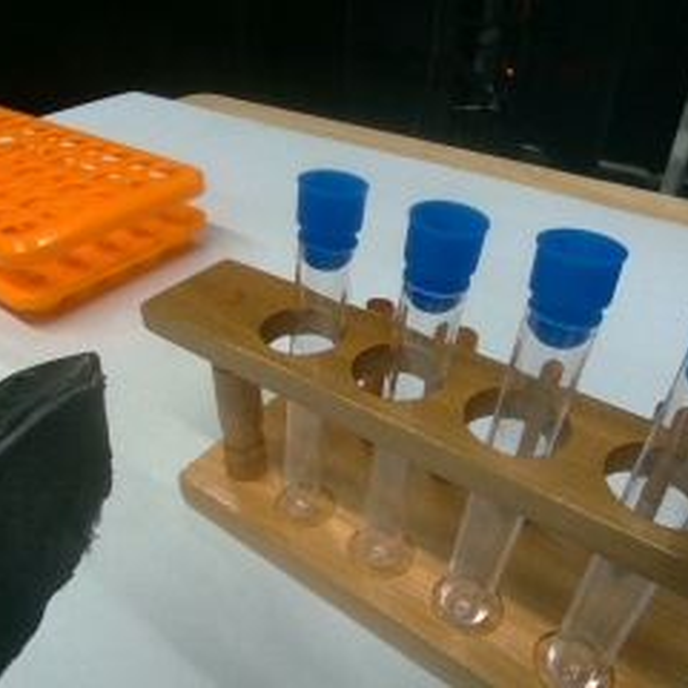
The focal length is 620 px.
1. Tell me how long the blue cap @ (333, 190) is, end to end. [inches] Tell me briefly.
Estimated 0.9 inches.
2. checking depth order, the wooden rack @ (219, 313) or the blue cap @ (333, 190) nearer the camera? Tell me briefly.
The blue cap.
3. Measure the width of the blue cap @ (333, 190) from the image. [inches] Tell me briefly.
It measures about 0.6 inches.
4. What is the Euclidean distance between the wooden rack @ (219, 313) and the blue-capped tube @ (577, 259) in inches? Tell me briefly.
About 3.8 inches.
